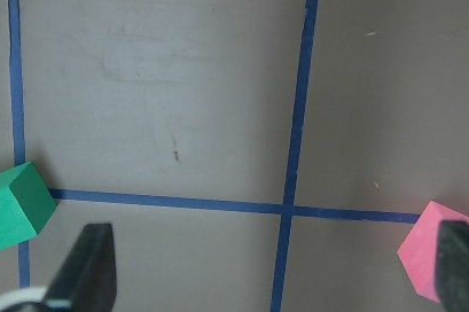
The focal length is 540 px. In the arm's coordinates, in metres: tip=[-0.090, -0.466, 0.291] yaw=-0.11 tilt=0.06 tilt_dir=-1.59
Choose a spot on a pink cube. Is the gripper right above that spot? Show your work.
Pink cube: pixel (416, 252)
Spot straight below the gripper: (256, 53)
Offset right in the image ≈ 0.135 m
Offset up in the image ≈ -0.169 m
Image right, in the arm's axes = (cos(yaw), sin(yaw)) = (cos(-0.11), sin(-0.11)) = (0.994, -0.110)
Image up, in the arm's axes = (-sin(yaw), cos(yaw)) = (0.110, 0.994)
Move = offset right × image right + offset up × image up = 0.135 × (0.994, -0.110) + (-0.169) × (0.110, 0.994) = (0.116, -0.183) m
Goal = tip + move = (-0.090, -0.466) + (0.116, -0.183) = (0.026, -0.649) m
Distance to move = √(0.116² + (-0.183)²) = 0.217 m
Lined up (within 0.02 m)? 0.217 ≥ 0.02, so no
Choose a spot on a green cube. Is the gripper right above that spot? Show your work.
Green cube: pixel (6, 211)
Spot straight below the gripper: (256, 53)
Offset right in the image ≈ -0.201 m
Offset up in the image ≈ -0.117 m
Image right, in the arm's axes = (cos(yaw), sin(yaw)) = (cos(-0.11), sin(-0.11)) = (0.994, -0.110)
Image up, in the arm's axes = (-sin(yaw), cos(yaw)) = (0.110, 0.994)
Move = offset right × image right + offset up × image up = -0.201 × (0.994, -0.110) + (-0.117) × (0.110, 0.994) = (-0.213, -0.094) m
Goal = tip + move = (-0.090, -0.466) + (-0.213, -0.094) = (-0.303, -0.560) m
Distance to move = √((-0.213)² + (-0.094)²) = 0.233 m
Lined up (within 0.02 m)? 0.233 ≥ 0.02, so no
